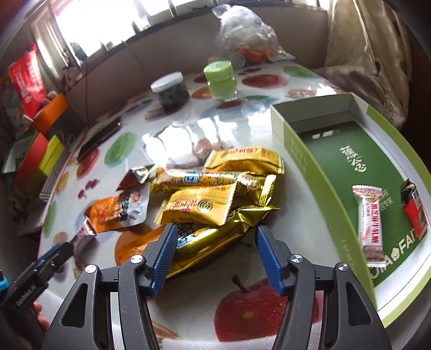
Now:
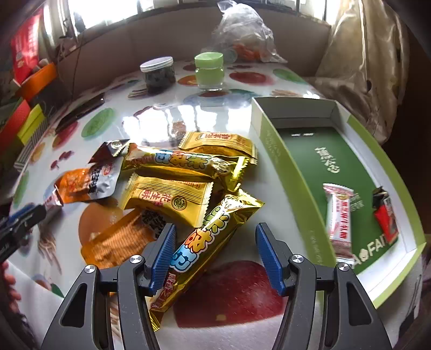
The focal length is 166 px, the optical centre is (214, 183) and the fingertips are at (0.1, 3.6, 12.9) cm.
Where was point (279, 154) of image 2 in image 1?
[306, 163]
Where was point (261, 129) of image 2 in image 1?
[285, 138]
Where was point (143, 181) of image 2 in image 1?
[175, 206]
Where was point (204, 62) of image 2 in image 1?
[214, 74]
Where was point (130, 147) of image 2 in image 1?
[158, 171]
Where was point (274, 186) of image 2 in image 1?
[305, 197]
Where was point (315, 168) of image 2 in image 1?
[342, 171]
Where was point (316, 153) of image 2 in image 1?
[342, 153]
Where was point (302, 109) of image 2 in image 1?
[320, 108]
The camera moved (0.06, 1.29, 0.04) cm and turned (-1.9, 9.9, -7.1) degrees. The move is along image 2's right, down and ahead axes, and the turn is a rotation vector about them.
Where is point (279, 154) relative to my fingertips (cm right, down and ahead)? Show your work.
In image 1: (306, 163)
Lens distortion: too large to triangulate
Depth ≈ 14.0 cm
Right of the camera ≈ 5.8 cm
Down from the camera ≈ -2.6 cm
Offset = (right, down, depth) - fingertips = (5.8, -2.6, 14.0) - (0.1, 3.6, 12.9) = (5.7, -6.2, 1.1) cm
If I closed now, would that point be between the fingertips? no
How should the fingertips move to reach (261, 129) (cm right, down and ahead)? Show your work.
In image 1: (285, 138)
Lens distortion: small
With the camera's turn undone = (285, 138) rotated by (1.9, -9.9, 7.1) degrees = (259, 142)
Shift in y = 142 - 129 = 13 px
Pixels from centre = 142 - 183 = -41 px
Depth = (focal length · move down - pixels from centre · move ahead) / shift = (166 · 1.29 - (-41) · 0.04) / 13 = (214.14 - (-1.64)) / 13 = 215.78 / 13 = 16.6 cm
Right of the camera ≈ 5.0 cm
Down from the camera ≈ -5.7 cm
Offset = (right, down, depth) - fingertips = (5.0, -5.7, 16.6) - (0.1, 3.6, 12.9) = (4.9, -9.3, 3.7) cm
If I closed now, would that point be between the fingertips? no
